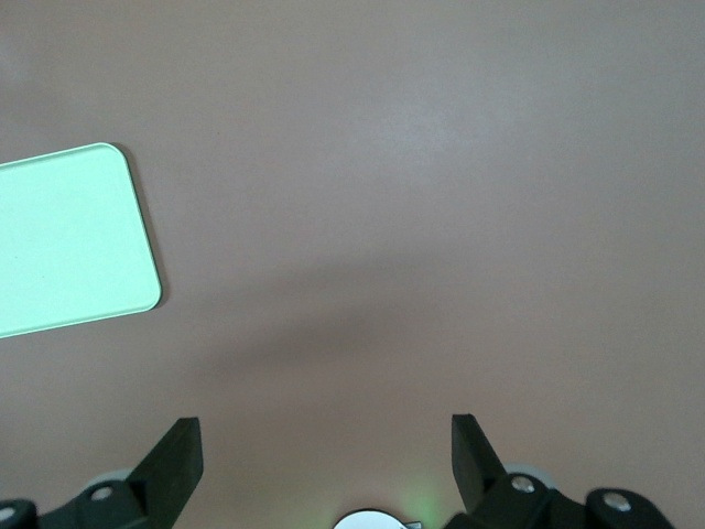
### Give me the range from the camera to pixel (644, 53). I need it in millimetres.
around 580mm

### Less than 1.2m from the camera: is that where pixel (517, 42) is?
yes

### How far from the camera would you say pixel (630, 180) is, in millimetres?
around 611mm

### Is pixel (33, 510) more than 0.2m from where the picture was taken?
no

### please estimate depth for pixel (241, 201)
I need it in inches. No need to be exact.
around 26in

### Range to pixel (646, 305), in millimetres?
around 642mm

